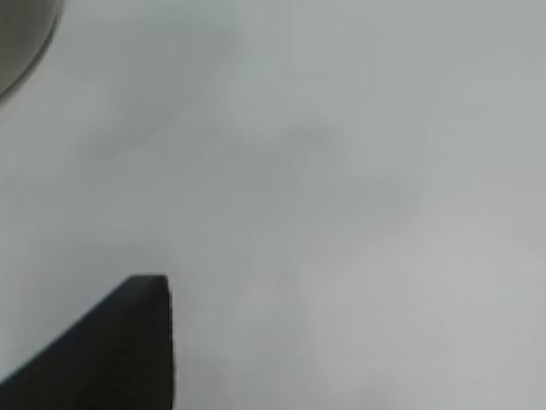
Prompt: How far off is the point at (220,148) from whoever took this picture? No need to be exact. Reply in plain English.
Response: Roughly 39 cm from the viewpoint.

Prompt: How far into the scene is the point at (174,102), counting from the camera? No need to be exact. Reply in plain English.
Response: That's 41 cm.

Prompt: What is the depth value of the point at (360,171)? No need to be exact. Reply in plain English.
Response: Roughly 38 cm.

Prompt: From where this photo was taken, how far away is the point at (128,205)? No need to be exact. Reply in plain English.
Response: 38 cm, roughly.

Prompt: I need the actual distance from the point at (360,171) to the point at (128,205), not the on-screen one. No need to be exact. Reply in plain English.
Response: roughly 11 cm

